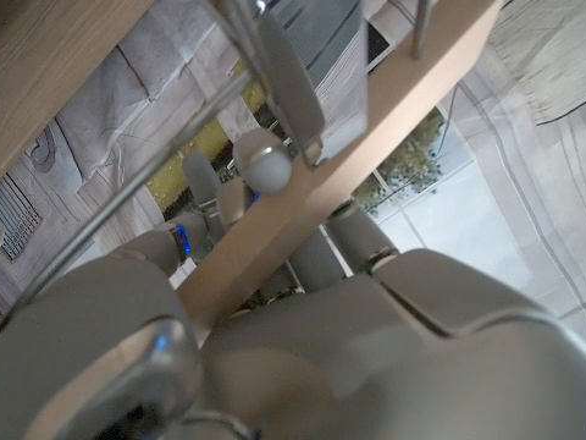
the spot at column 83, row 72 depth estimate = 37 cm.
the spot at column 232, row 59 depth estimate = 35 cm.
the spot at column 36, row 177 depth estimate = 43 cm.
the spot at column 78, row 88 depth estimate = 40 cm.
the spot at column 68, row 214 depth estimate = 44 cm.
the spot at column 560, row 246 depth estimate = 34 cm.
